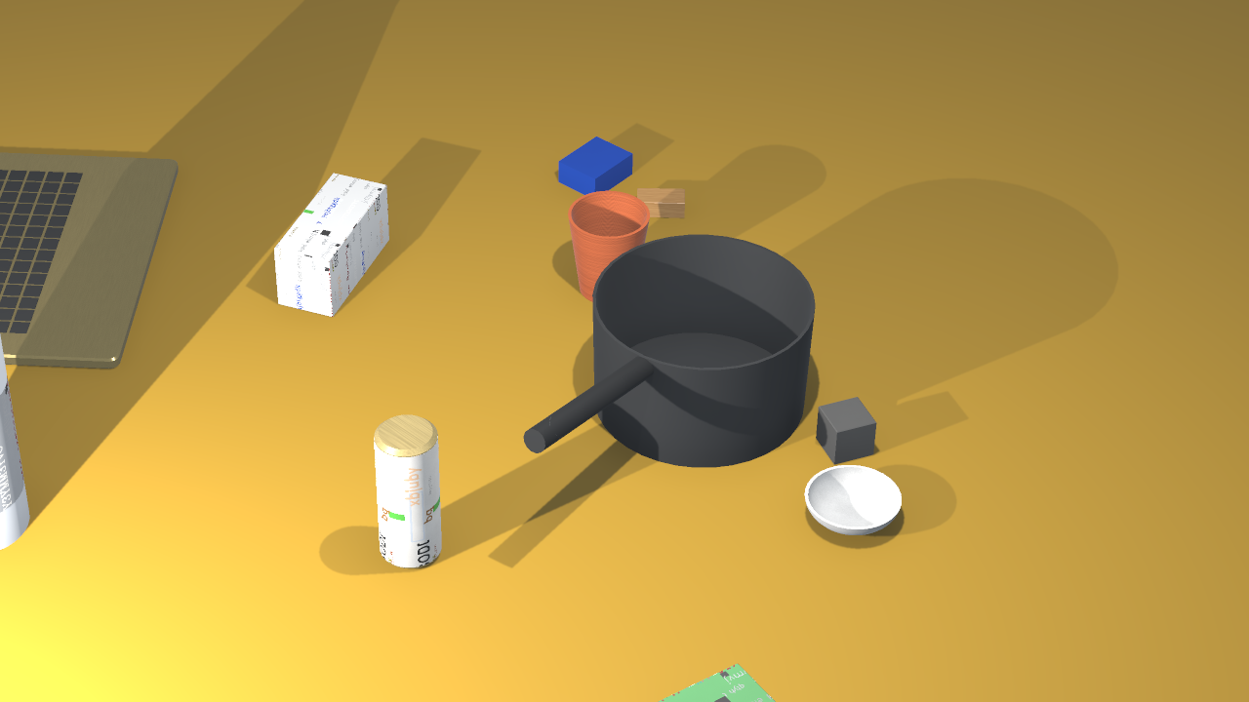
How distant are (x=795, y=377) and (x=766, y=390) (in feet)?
0.130

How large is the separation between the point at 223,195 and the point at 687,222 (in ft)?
1.544

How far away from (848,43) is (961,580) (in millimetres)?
861

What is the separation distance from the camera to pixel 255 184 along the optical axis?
271.5cm

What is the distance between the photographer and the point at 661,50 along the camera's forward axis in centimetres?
292.9

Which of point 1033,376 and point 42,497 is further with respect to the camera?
point 1033,376

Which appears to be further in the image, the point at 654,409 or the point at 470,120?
the point at 470,120

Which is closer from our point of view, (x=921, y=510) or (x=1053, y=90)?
(x=921, y=510)

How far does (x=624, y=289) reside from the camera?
2.461 m

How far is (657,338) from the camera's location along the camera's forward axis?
2522 millimetres

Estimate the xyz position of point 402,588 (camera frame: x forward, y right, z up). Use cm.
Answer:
(225.5, -18.8, -20.1)

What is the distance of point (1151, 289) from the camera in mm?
2604

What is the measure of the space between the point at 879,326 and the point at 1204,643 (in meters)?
0.488

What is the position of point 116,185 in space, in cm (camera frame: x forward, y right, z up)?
(268.8, -51.3, 16.7)

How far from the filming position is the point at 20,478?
2277 mm

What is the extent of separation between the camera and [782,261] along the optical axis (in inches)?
96.04

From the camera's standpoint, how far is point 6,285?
8.385 feet
